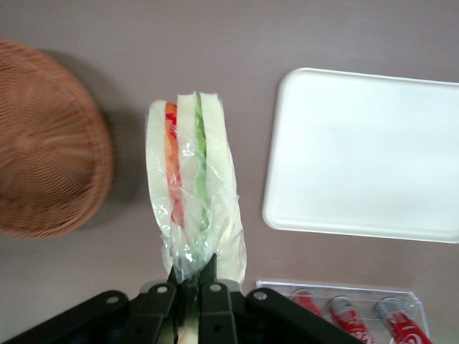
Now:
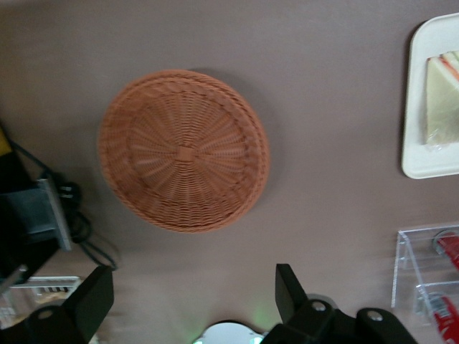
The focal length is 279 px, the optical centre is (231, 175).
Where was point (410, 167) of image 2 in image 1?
[273, 216]
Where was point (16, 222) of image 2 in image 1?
out of view
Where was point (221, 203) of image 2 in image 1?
[59, 209]
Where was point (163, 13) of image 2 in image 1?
out of view
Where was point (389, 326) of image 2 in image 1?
on the gripper
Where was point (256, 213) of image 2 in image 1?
[105, 230]
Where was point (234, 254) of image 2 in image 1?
[76, 271]
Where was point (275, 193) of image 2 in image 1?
[129, 212]
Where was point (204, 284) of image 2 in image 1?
[36, 301]
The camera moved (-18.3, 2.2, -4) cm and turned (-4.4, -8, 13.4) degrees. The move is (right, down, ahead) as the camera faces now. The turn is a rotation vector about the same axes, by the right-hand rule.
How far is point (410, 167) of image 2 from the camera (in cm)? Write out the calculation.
Match in image 1: (273, 216)
Lens distortion: small
Without the rotation = (273, 216) rotated by (4.4, 8, -13.4) degrees = (319, 180)
Shift in x = 319 - 410 = -91 px
Pixels from centre = 319 - 231 = 88 px
Depth = (focal length × move right - pixels from centre × move ahead) / shift = (279 × (-18.3) - 88 × (-4)) / (-91) = (-5105.7 - (-352)) / (-91) = -4753.7 / (-91) = 52.2 cm
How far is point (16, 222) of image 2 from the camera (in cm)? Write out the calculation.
Match in image 1: out of view, so can't triangulate
Depth ≈ 52.1 cm
